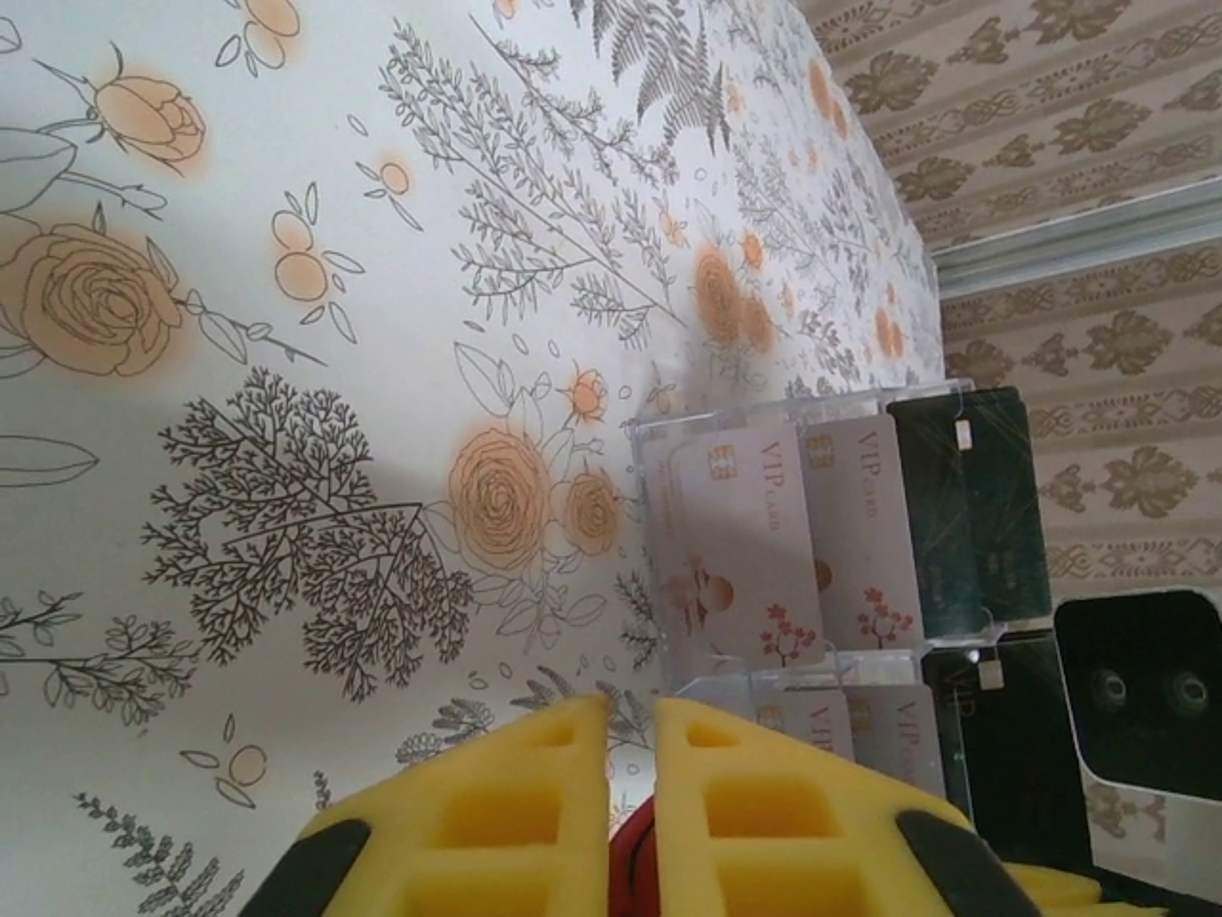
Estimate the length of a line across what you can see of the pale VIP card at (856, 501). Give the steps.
True span ≈ 8.4 cm
Opposite edges: (845, 420), (877, 649)
Span in pixels = √((877 − 845)² + (649 − 420)²) = 231 px
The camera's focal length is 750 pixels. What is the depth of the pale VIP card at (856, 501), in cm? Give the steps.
Distance = focal length × true span / span in pixels = 750 × 8.4 / 231 = 27.3 cm
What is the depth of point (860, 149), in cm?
58.1
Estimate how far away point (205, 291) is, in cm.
14.7
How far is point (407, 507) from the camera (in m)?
0.18
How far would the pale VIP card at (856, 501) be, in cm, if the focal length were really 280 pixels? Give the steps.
Distance = focal length × true span / span in pixels = 280 × 8.4 / 231 = 10.2 cm
